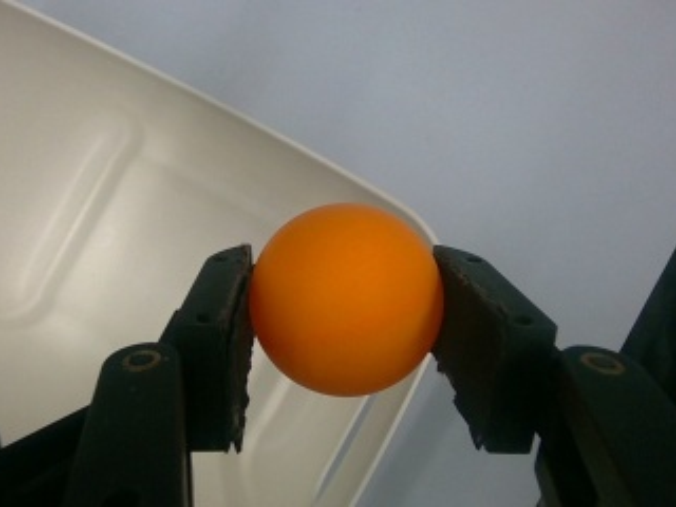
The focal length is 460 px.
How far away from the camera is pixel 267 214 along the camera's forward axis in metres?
0.32

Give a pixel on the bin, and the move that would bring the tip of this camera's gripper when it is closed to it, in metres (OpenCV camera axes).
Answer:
(13,263), offset (-0.231, -0.001, 0.193)

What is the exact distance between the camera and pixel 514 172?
0.32 meters

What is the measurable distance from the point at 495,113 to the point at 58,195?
1.019 ft

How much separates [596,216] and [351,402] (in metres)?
0.20

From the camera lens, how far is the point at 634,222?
12.22 inches

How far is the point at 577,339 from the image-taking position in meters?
0.31

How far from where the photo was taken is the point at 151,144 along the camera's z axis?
31.8 centimetres

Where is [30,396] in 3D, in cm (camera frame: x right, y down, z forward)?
(-22.0, 10.2, 31.0)

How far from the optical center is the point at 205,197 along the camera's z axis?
317mm

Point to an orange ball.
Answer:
[345,298]

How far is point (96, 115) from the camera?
0.30 metres

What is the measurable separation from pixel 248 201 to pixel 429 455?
213mm

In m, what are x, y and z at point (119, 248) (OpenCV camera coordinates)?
(-0.157, -0.004, 0.317)

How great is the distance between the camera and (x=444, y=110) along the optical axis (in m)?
0.32

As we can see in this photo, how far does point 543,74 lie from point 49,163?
342mm
